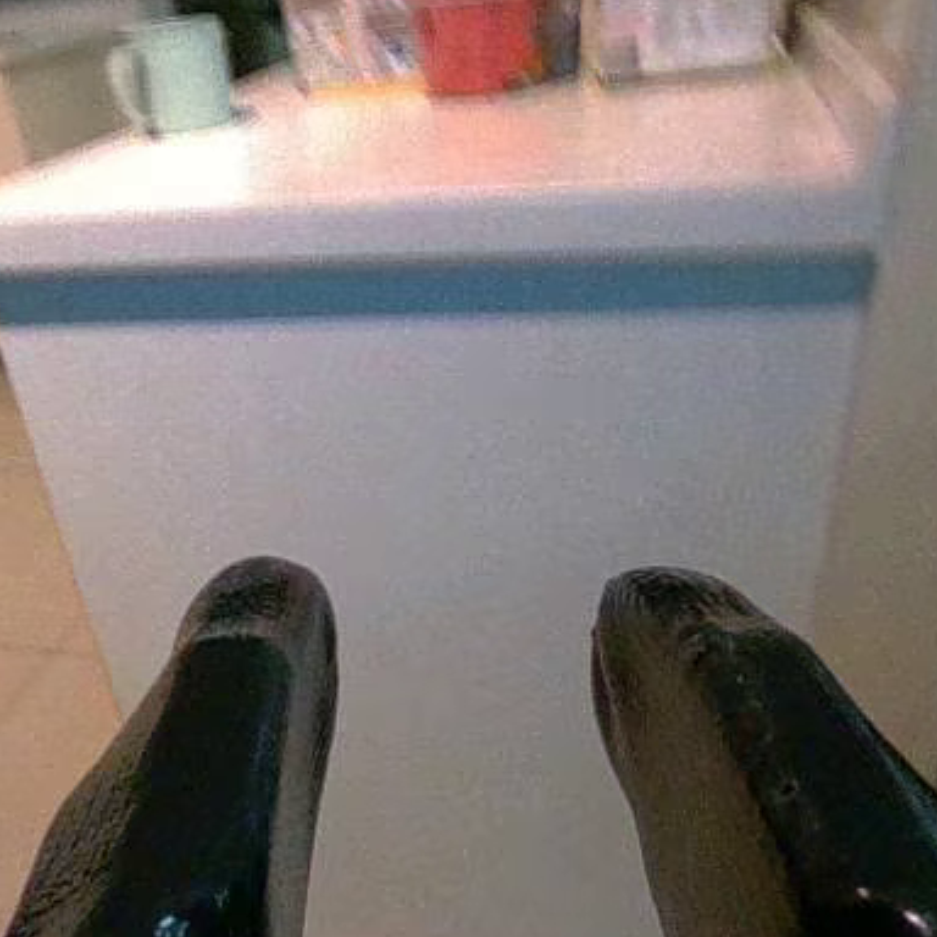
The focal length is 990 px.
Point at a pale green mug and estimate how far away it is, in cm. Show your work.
Location: (172, 84)
Edges: (111, 84), (227, 67)
Apparent size = √((227 − 111)² + (84 − 67)²) = 117 px
True size ≈ 8.8 cm
Depth = focal length × true size ÷ apparent size = 990 × 8.8 ÷ 117 = 74.5 cm
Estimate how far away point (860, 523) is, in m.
0.520
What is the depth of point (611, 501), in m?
0.554
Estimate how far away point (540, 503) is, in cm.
56.7
